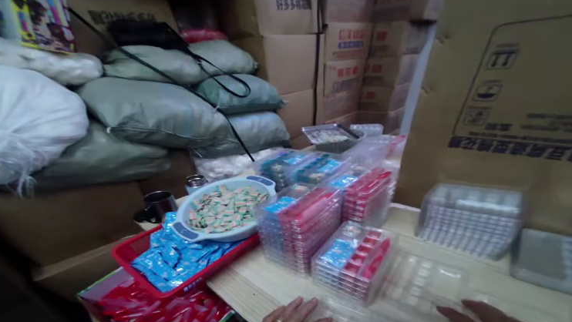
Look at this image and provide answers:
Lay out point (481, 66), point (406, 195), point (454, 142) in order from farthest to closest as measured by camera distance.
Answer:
point (406, 195), point (454, 142), point (481, 66)

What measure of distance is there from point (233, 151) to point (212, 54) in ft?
1.928

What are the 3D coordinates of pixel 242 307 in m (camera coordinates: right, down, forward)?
(-0.076, 0.337, 0.377)

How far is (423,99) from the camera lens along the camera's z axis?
1.714 feet

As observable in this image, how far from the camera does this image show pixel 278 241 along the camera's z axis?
412mm

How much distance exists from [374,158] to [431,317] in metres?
0.677

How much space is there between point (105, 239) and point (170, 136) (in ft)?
2.199

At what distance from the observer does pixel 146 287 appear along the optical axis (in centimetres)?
37.1

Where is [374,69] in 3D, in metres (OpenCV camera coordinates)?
(0.636, -0.865, 1.989)

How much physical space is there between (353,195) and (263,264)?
0.270 metres

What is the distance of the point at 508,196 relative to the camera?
0.489 m

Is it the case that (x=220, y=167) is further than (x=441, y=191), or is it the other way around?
(x=220, y=167)

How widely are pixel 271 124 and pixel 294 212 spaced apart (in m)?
0.973

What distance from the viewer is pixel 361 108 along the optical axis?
2178 mm

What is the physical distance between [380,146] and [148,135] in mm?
838

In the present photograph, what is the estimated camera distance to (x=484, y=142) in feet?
1.628

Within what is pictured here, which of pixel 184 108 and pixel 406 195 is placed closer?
pixel 406 195

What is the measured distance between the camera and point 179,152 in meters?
1.063

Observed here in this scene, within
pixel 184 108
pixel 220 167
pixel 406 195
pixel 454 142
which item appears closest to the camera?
pixel 454 142

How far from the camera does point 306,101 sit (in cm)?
162.4

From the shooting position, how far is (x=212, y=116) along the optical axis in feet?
3.248

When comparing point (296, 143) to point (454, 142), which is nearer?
point (454, 142)

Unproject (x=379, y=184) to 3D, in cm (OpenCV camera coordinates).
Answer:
(18.2, 6.3, 48.7)
